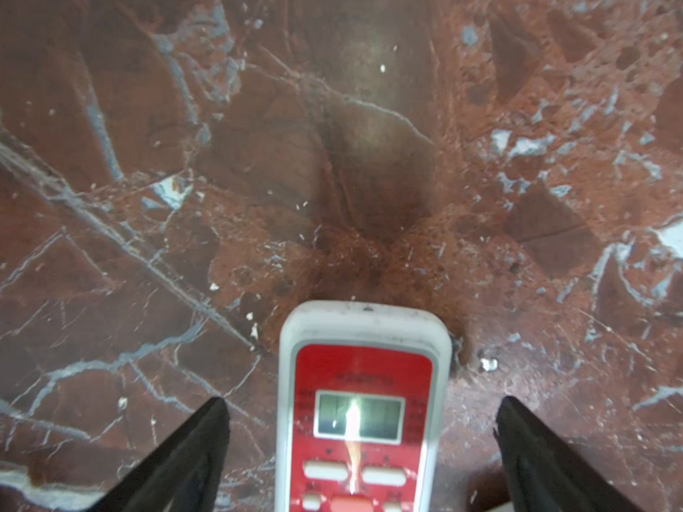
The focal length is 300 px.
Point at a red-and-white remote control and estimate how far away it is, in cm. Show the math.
Location: (363, 371)
Edges: (277, 406), (442, 412)
Size in the image = √((442 - 277)² + (412 - 406)²) = 165 px
Actual size ≈ 5.2 cm
Depth = focal length · actual size / size in the image = 300 · 5.2 / 165 = 9.5 cm
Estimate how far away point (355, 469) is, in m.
0.099
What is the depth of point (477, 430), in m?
0.115
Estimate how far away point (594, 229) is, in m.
0.101
